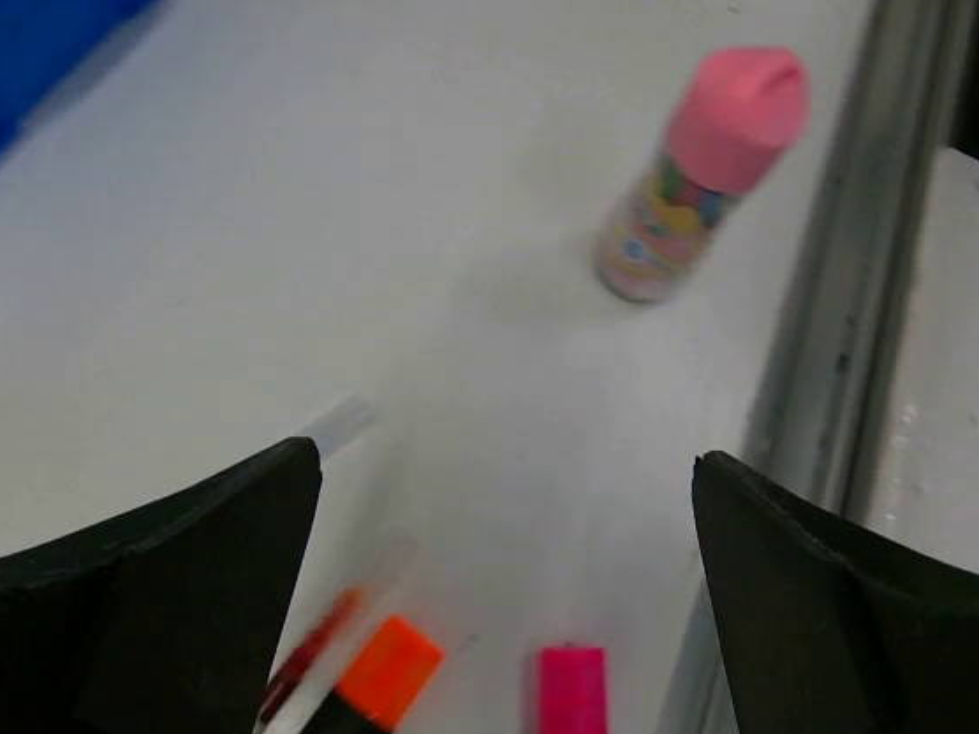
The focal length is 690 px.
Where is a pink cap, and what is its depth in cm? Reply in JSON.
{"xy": [743, 108], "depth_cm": 23.1}
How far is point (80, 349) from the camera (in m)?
0.28
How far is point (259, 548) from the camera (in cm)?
12.1
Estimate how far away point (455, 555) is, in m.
0.28
